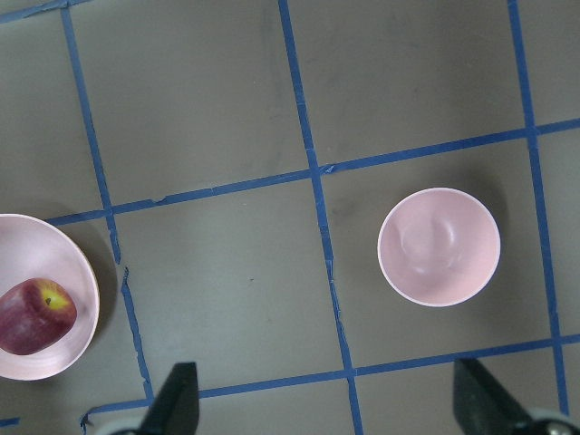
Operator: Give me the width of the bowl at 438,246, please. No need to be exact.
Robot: about 12 centimeters
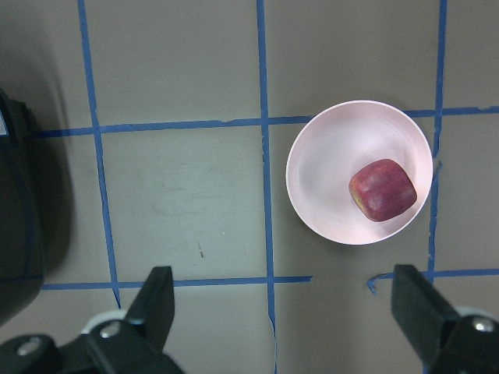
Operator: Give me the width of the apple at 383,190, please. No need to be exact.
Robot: about 7 centimeters
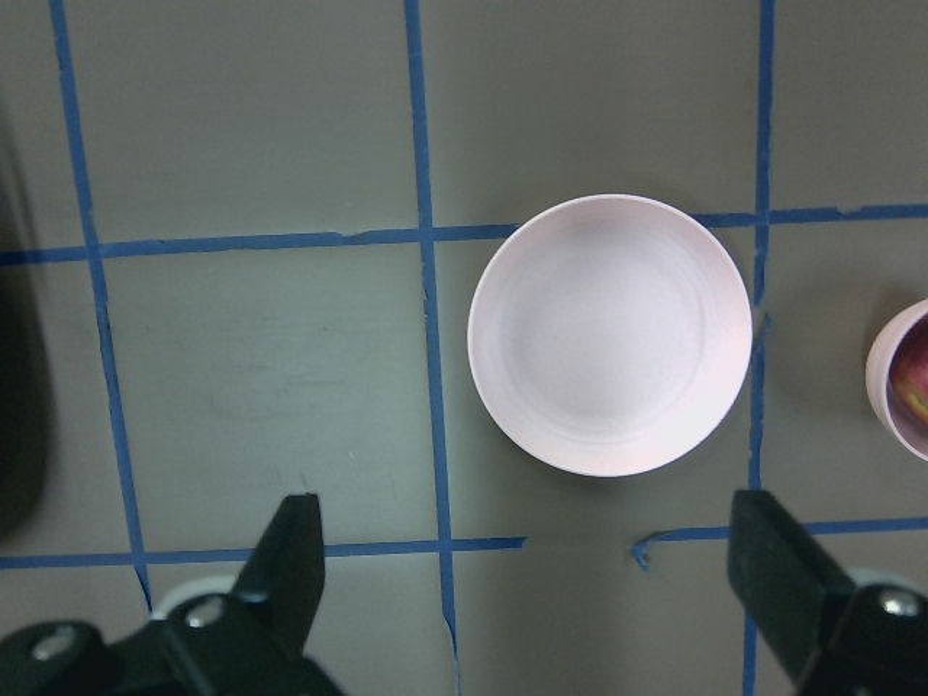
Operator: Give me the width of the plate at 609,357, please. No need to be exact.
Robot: about 19 centimeters
